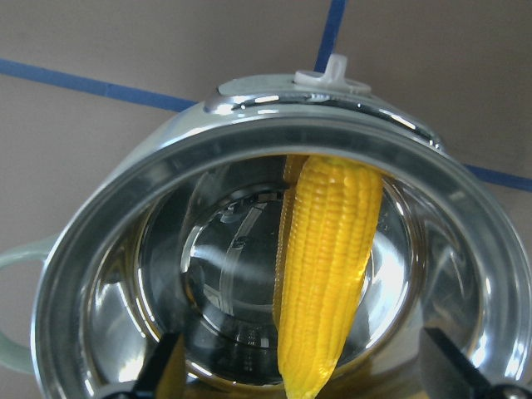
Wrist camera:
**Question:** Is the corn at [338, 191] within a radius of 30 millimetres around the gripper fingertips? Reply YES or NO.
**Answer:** NO

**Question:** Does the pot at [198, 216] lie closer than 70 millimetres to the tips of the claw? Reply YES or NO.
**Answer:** NO

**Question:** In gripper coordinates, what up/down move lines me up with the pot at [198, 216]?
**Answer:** up: 38 millimetres

